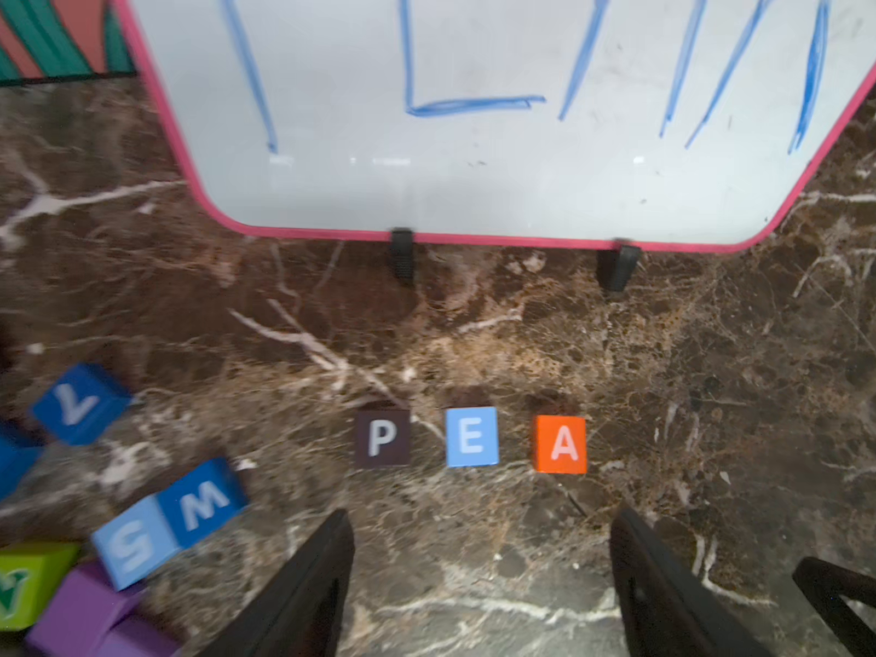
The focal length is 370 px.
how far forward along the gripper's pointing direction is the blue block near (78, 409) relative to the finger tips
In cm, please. 9.0 centimetres
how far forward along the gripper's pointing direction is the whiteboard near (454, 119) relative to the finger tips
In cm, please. 14.4 centimetres
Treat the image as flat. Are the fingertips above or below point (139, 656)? Above
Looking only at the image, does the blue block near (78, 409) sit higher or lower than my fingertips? Higher
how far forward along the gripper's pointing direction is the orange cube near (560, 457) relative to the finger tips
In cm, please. 9.4 centimetres
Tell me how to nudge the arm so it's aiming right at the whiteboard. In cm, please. Left 1.3 centimetres, then up 8.8 centimetres
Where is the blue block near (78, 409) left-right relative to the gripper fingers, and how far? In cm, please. Left 21.0 centimetres
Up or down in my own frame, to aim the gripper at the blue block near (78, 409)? Down
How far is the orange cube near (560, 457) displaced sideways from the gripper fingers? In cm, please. Right 4.7 centimetres
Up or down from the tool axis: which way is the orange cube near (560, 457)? Down
